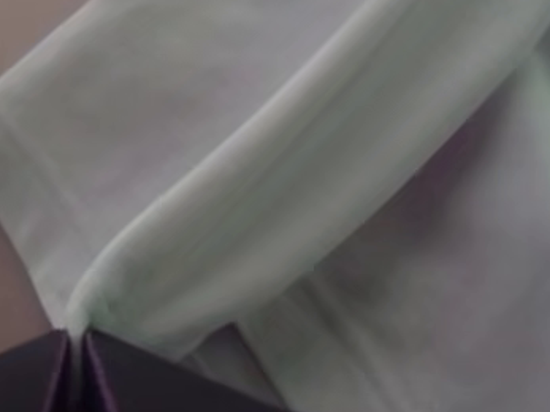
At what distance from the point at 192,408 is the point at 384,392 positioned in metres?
0.093

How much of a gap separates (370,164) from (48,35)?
144 millimetres

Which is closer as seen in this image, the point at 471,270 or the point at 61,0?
the point at 471,270

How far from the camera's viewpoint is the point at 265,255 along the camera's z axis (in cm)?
14.7

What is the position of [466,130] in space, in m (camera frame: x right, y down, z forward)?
(0.064, -0.023, 0.169)

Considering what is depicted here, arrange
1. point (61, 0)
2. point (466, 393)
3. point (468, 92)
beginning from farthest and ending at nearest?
1. point (61, 0)
2. point (468, 92)
3. point (466, 393)

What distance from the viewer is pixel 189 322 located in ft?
0.451

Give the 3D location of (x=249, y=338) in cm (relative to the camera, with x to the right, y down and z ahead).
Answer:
(-0.6, 3.6, 14.9)

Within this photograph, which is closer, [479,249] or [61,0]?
[479,249]

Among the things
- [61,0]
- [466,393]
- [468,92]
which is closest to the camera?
[466,393]

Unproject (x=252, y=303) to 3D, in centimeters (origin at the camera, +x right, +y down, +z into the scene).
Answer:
(-0.5, 2.6, 14.7)

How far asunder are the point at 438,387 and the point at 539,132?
8.7 cm

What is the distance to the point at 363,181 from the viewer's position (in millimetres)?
159

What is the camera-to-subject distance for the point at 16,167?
17.7 cm

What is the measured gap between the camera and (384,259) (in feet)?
0.514

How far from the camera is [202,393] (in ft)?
0.225

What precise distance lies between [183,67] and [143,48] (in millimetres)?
17

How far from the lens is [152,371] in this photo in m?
0.077

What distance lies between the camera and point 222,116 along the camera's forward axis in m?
0.175

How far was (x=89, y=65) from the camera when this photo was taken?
184 mm

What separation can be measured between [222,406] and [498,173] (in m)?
0.132

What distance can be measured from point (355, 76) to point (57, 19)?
5.21 inches
